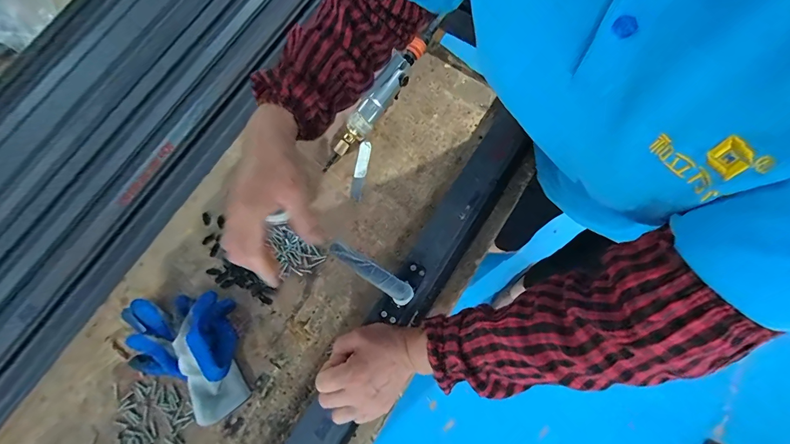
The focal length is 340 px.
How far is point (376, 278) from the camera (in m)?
0.400
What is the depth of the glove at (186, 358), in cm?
47.1
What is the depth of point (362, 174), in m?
0.564
